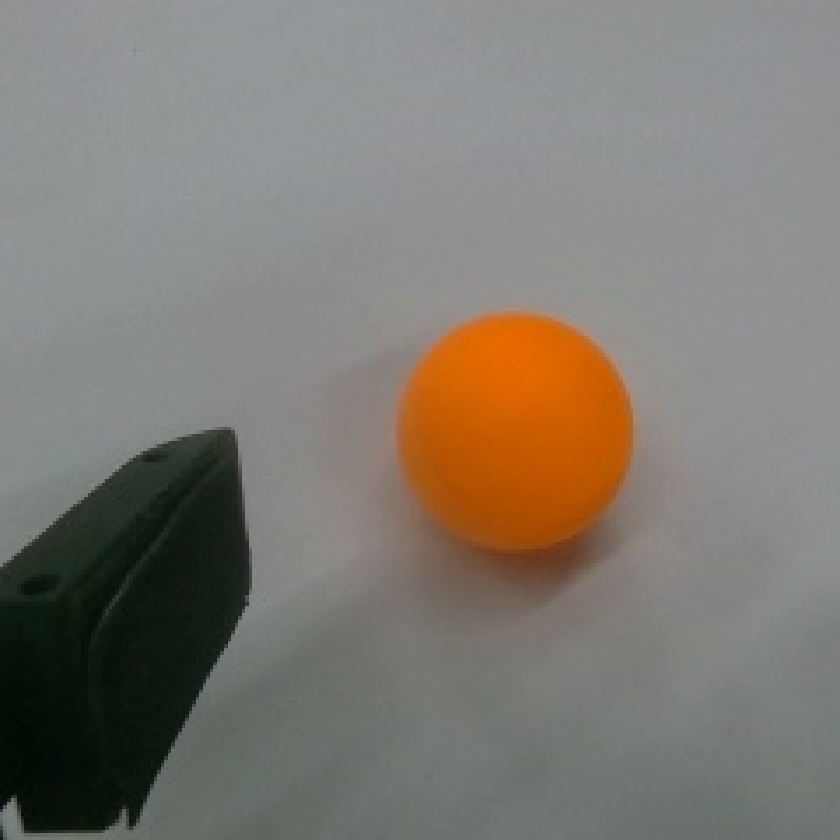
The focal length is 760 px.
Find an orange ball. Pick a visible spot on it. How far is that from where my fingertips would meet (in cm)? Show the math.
Where the fingertips would meet: pixel (544, 470), depth ≈ 11.4 cm
Orange ball: pixel (519, 414), depth ≈ 11.4 cm
Ahead = object depth − fingertip depth = 11.4 − 11.4 = 0.0 cm
Right of the fingertips ≈ -0.4 cm
Down from the fingertips ≈ -0.8 cm
Distance = √(ahead² + right² + down²) = √(0.0² + (-0.4)² + (-0.8)²) = 0.9 cm
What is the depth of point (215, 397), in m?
0.146
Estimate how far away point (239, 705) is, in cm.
11.7
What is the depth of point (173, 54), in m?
0.200
